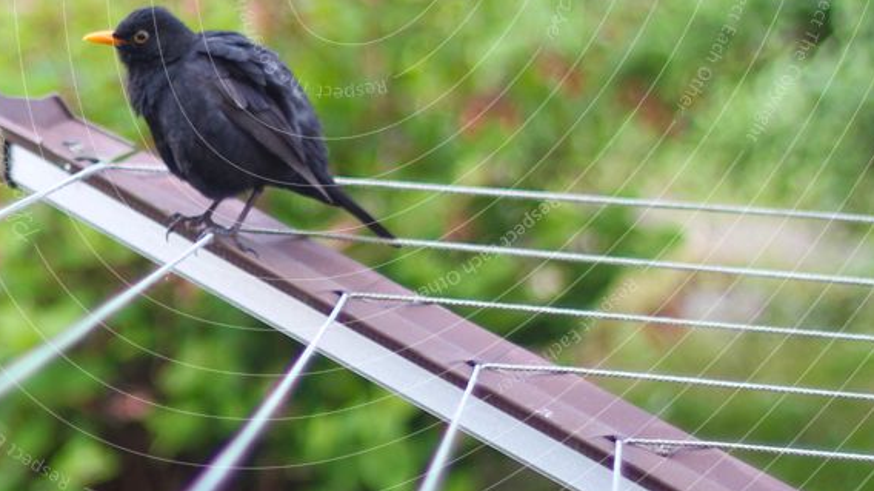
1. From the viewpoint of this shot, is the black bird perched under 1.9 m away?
yes
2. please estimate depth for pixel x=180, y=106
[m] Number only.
1.40
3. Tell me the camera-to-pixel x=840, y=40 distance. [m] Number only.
1.99
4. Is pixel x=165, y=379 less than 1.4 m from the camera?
no
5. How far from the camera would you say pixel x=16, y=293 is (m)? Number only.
1.79
